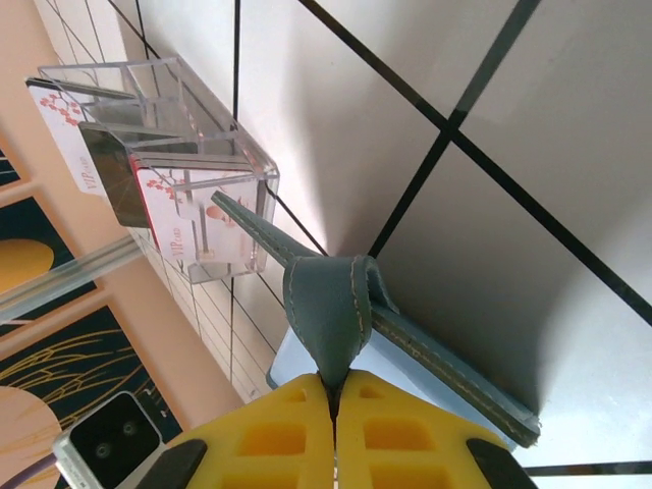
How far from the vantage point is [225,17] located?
16.4 cm

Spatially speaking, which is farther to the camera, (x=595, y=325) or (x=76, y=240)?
(x=76, y=240)

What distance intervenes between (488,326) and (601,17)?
89mm

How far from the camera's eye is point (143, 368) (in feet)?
2.58

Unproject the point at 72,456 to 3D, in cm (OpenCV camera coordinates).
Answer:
(-14.4, 11.9, 22.7)

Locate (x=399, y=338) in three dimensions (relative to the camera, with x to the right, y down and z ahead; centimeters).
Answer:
(1.7, 2.1, 9.3)

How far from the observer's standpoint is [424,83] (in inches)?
4.14

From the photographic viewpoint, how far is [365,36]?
113 millimetres

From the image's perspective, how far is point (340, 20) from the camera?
0.12 m

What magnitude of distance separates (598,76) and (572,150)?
1.5 centimetres

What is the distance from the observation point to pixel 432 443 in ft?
0.20

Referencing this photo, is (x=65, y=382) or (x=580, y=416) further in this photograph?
(x=65, y=382)

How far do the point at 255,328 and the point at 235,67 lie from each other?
0.848ft

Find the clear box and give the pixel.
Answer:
[205, 122]

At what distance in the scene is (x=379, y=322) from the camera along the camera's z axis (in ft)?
0.32

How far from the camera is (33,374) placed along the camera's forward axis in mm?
745

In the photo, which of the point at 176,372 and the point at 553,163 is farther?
the point at 176,372

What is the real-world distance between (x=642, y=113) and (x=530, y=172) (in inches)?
0.97
